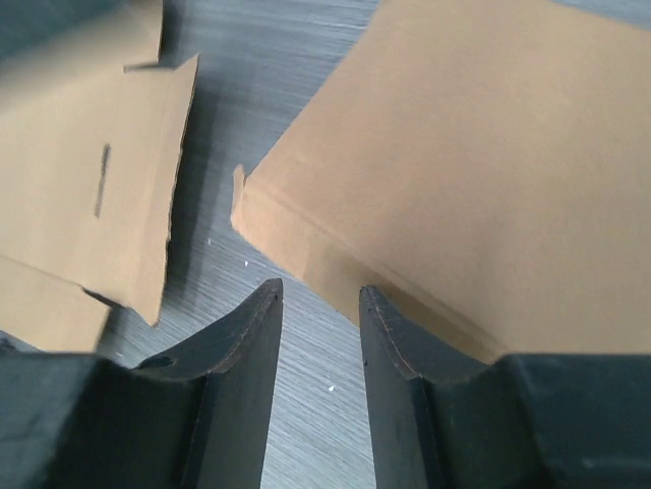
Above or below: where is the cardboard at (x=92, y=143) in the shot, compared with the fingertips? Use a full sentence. In the shot, the cardboard at (x=92, y=143) is above the fingertips.
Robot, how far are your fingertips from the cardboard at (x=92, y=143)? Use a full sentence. The cardboard at (x=92, y=143) is located 28.5 cm from the end effector's fingertips.
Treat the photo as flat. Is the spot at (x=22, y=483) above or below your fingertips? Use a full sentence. In the photo, the spot at (x=22, y=483) is below the fingertips.
